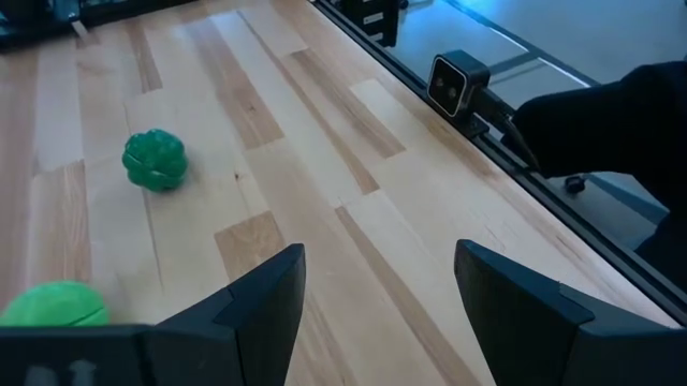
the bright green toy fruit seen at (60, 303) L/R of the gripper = Left
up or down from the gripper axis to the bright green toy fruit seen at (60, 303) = Down
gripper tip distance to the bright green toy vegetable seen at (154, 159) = 23.6cm
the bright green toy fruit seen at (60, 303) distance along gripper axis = 6.6cm
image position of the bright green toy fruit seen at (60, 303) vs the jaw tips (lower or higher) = Lower
